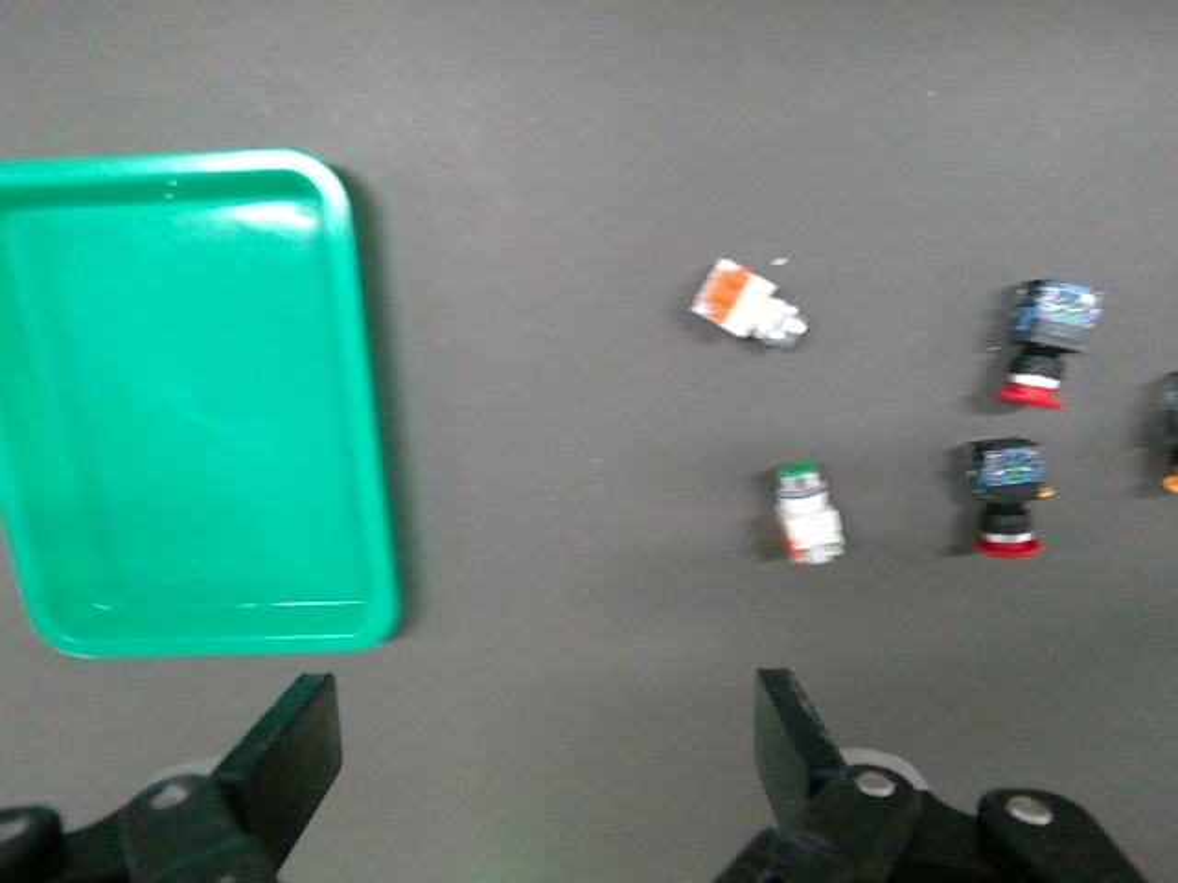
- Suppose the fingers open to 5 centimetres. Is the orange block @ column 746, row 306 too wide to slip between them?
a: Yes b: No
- b
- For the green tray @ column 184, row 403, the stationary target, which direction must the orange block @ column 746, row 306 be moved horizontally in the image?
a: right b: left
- b
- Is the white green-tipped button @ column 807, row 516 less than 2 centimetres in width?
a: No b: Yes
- a
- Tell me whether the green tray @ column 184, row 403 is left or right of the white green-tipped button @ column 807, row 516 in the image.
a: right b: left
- b
